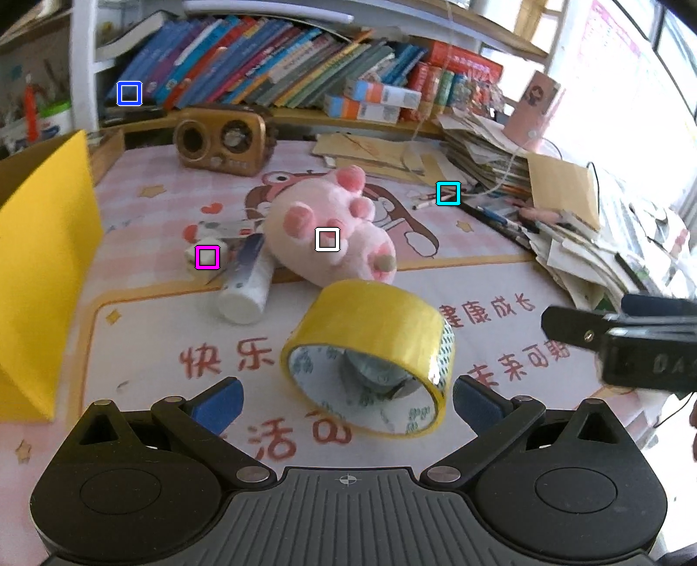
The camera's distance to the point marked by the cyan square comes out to 45.4 centimetres.
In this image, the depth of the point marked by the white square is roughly 21.3 centimetres.
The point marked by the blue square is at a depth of 40.5 centimetres.
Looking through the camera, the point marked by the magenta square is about 23.2 centimetres away.
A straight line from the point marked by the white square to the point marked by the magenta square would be 9.6 centimetres long.
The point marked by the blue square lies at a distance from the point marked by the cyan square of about 60.1 centimetres.
